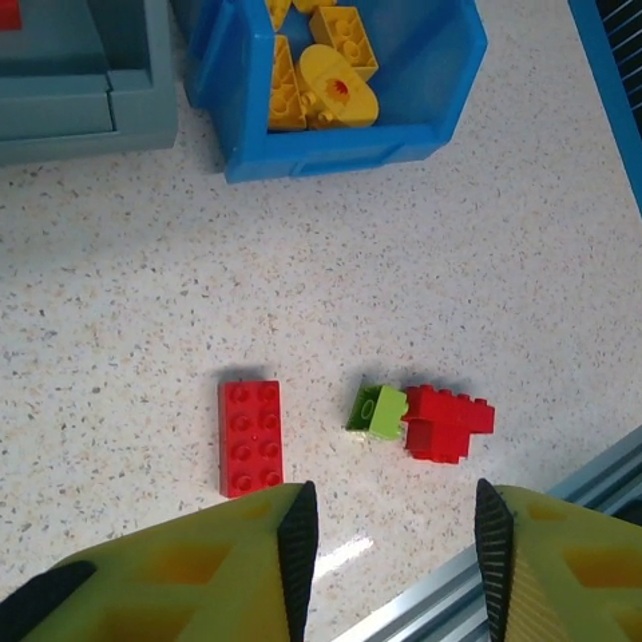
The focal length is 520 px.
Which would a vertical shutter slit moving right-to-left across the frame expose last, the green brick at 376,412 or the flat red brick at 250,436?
the flat red brick
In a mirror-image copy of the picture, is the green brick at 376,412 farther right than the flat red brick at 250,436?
no
